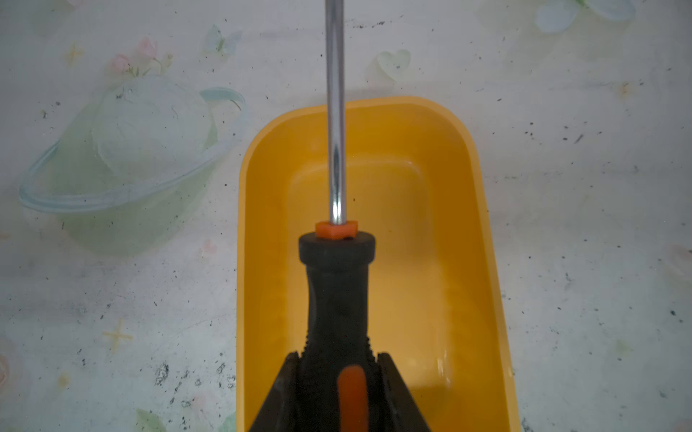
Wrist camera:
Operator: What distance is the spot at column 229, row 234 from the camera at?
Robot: 0.235 m
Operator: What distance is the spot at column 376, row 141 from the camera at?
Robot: 0.208 m
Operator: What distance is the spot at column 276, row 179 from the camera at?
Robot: 0.211 m
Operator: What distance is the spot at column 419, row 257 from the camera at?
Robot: 0.212 m
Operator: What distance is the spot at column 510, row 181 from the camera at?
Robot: 0.214 m
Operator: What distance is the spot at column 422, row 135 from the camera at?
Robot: 0.189 m
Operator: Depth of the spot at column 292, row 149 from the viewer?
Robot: 0.205 m
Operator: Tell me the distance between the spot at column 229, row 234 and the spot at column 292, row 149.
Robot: 0.100 m
